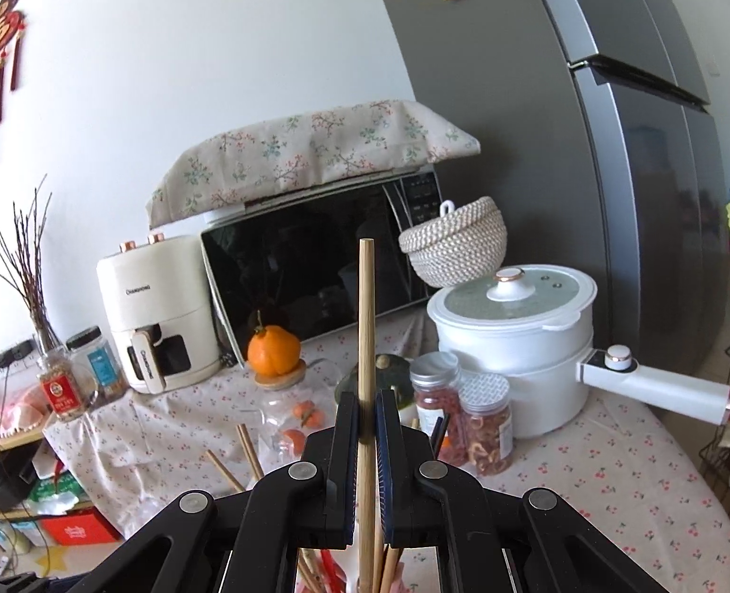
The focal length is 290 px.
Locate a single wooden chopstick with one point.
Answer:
(366, 328)

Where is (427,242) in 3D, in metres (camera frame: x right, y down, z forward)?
(0.090, -0.078, 0.498)

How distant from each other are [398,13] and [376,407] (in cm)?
112.3

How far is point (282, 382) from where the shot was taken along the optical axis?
49.2 cm

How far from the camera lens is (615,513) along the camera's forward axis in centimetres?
24.7

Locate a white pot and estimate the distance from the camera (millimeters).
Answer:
[516,343], 360 millimeters

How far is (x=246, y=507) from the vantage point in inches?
2.54

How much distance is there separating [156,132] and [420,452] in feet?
3.28

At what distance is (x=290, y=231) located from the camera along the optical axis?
1.931 ft

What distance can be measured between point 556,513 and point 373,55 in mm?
1127

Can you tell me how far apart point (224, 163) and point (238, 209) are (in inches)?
3.25

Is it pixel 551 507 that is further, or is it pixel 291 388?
pixel 291 388

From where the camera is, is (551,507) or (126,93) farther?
(126,93)

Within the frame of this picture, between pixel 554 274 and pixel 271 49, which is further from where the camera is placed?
pixel 271 49

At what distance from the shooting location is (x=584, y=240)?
559 millimetres

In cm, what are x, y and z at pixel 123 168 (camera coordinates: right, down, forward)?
(-65.0, -34.9, 73.4)

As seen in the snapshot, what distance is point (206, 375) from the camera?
0.65 m

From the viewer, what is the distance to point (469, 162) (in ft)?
2.63

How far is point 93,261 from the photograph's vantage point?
0.75 m
